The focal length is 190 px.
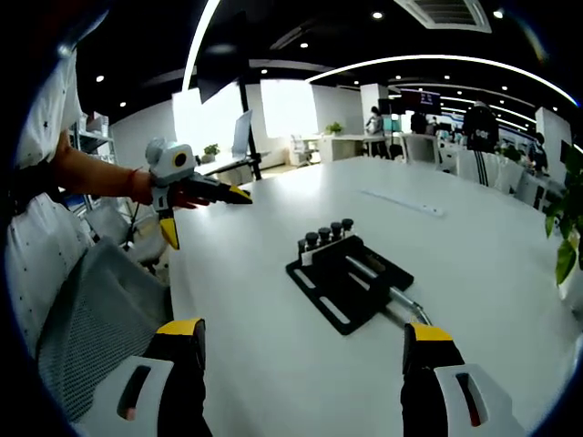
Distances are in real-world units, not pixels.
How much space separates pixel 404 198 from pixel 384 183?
151 mm

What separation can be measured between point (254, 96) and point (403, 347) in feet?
16.382

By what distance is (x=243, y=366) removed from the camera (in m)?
0.165

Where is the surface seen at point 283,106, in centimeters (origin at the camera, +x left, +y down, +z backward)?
(42.5, -314.9, -412.2)

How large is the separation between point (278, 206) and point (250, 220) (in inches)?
4.03

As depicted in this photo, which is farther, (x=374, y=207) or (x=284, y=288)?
(x=374, y=207)

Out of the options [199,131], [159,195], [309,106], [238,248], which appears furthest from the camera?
[309,106]

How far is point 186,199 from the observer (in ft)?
1.018

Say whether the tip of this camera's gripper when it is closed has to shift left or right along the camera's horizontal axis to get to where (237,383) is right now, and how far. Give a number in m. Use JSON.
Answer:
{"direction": "left", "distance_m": 0.069}

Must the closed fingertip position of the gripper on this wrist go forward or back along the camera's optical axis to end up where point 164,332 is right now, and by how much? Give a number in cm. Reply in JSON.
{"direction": "back", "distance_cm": 5.4}

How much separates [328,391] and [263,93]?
16.736 feet

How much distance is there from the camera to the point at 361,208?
475mm

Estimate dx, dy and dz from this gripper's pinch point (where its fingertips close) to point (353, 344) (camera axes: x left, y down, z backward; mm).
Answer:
(-54, 60, -53)

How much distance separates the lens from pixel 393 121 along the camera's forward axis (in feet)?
10.542

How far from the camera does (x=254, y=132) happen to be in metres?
4.035

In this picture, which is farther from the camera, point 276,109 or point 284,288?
point 276,109

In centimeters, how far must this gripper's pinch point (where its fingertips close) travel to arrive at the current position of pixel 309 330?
9.4

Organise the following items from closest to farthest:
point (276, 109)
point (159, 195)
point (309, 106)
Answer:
point (159, 195), point (276, 109), point (309, 106)

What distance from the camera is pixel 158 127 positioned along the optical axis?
2682mm

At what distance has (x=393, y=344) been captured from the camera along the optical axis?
16.8 centimetres

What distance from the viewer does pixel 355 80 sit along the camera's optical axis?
456.6 centimetres

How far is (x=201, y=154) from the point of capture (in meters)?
3.414

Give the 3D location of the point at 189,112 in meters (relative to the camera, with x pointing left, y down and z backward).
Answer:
(2.303, -2.470, -2.930)

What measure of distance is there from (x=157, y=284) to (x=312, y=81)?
5890 mm

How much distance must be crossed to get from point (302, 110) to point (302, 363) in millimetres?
5427

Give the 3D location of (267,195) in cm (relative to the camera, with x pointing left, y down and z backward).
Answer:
(11.4, -12.6, -64.7)
